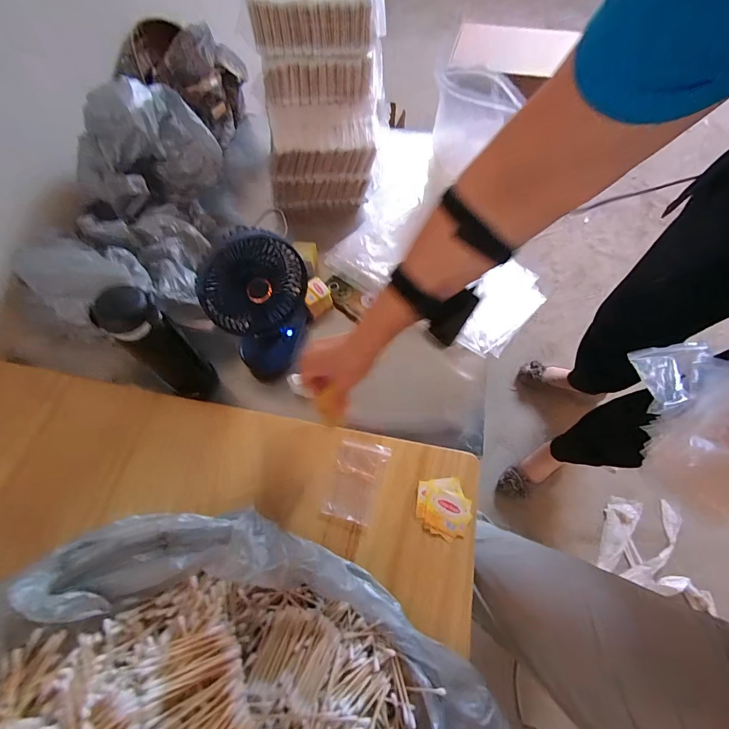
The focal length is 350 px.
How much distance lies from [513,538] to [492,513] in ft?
1.477

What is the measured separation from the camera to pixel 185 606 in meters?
0.333

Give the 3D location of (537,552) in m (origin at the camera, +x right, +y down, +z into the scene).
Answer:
(0.238, 0.259, 0.488)

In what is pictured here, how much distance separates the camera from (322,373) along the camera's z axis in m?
0.411

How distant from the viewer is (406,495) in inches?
17.41

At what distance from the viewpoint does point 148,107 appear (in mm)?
566

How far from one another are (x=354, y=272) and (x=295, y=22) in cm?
39.4

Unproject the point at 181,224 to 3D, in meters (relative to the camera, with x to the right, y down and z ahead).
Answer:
(-0.292, -0.223, 0.565)

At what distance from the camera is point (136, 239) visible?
565 mm

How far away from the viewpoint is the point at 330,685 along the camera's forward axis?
329 millimetres

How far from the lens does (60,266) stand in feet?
1.552

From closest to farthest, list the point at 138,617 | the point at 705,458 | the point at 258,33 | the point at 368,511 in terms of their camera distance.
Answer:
the point at 705,458 < the point at 138,617 < the point at 368,511 < the point at 258,33

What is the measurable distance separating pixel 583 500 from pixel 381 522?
709 mm

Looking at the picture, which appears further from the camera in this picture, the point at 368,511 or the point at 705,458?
the point at 368,511

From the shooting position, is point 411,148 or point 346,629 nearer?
point 346,629

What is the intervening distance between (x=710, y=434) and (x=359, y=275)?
1.642 feet

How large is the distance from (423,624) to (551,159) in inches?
17.47

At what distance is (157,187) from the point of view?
2.034 ft

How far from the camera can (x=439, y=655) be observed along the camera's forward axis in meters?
0.359

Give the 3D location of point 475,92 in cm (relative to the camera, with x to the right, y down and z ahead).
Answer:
(16.1, -39.5, 51.5)

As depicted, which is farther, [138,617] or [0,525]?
[0,525]

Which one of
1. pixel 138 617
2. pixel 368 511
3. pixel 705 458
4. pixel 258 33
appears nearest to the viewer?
pixel 705 458

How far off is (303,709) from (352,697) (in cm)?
5.0
